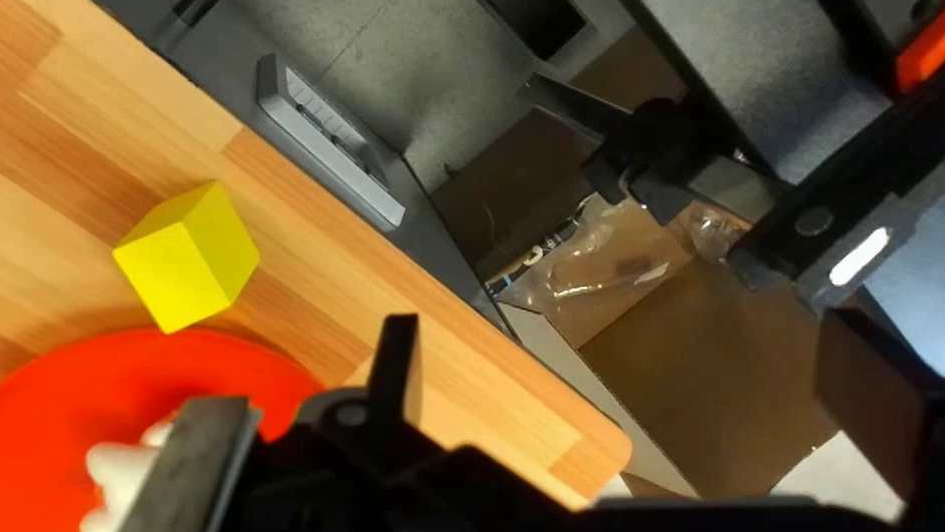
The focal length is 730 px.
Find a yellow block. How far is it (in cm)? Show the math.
Position in the image: (188, 257)
Opposite edges: (135, 288), (245, 227)
Apparent size = √((245 − 135)² + (288 − 227)²) = 126 px
Physical size ≈ 5.2 cm
Distance from the camera = focal length × physical size / apparent size = 730 × 5.2 / 126 = 30.1 cm
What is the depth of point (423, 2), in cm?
87.5
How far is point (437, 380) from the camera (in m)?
0.386
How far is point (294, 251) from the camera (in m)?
0.335
